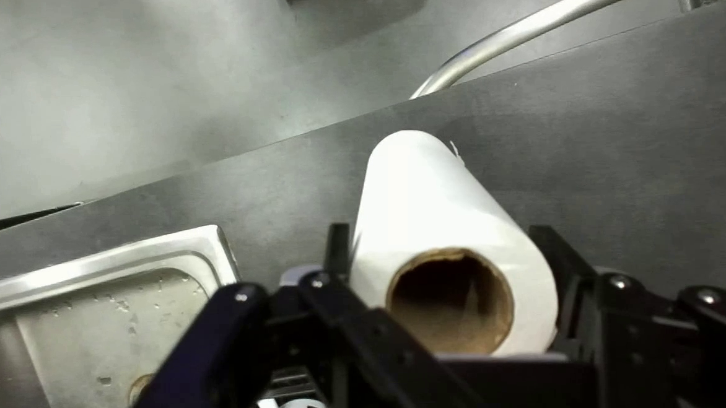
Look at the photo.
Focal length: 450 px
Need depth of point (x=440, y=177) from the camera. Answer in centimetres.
18.4 cm
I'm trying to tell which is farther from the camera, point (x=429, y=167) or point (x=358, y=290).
point (x=429, y=167)
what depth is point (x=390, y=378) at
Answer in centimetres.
8.1 cm
